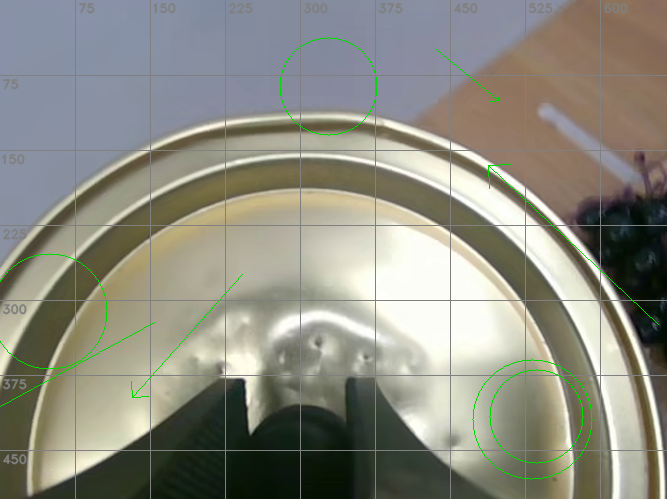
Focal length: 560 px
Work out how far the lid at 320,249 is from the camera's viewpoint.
0.151 m or so.
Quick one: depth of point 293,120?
Roughly 0.148 m.
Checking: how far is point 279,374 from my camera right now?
The depth is 0.145 m.
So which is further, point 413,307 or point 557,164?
Point 557,164 is further away.
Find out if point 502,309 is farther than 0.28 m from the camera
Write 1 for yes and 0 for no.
0
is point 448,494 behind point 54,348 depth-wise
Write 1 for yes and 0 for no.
0
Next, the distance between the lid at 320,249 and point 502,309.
Around 0.051 m.
